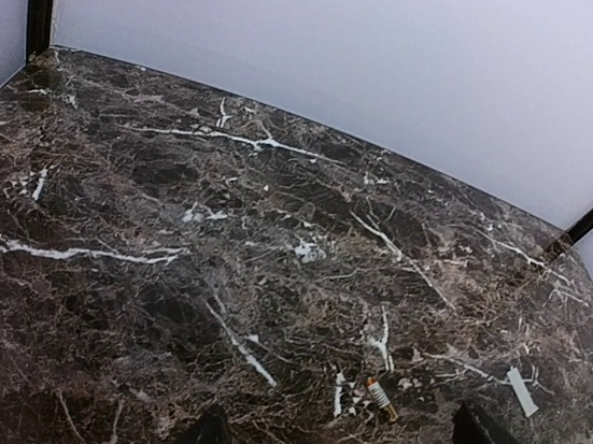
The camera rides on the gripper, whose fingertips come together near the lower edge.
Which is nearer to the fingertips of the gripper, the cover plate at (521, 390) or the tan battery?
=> the tan battery
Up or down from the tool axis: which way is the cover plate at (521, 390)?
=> down
